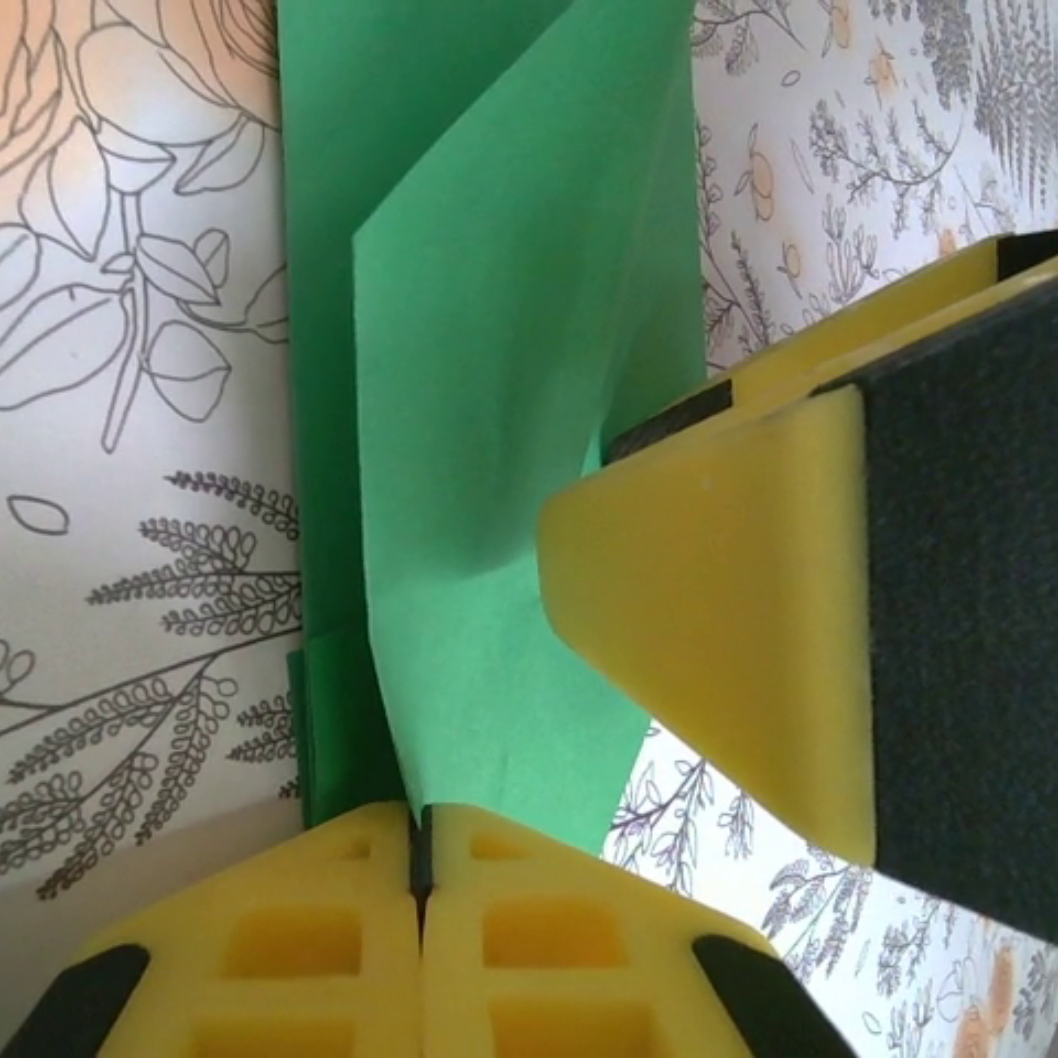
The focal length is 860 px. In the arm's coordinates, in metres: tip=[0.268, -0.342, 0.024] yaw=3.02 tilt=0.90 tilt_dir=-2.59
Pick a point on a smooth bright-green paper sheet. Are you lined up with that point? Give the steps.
Smooth bright-green paper sheet: pixel (508, 142)
Spot straight below the gripper: (368, 829)
Error right in the picture ~ 0.017 m
Error up in the picture ~ 0.085 m
Picture right, in the arm's axes = (cos(yaw), sin(yaw)) = (cos(3.02), sin(3.02)) = (-0.993, 0.121)
Picture up, in the arm's axes = (-sin(yaw), cos(yaw)) = (-0.121, -0.993)
Move = error right * picture right + error up * picture up = 0.017 * (-0.993, 0.121) + 0.085 * (-0.121, -0.993) = (-0.027, -0.082) m
New position = tip + move = (0.268, -0.342) + (-0.027, -0.082) = (0.241, -0.424) m
Length of the move = sqrt((-0.027)**2 + (-0.082)**2) = 0.086 m
Lined up (within 0.02 m)? 0.086 >= 0.02, so no
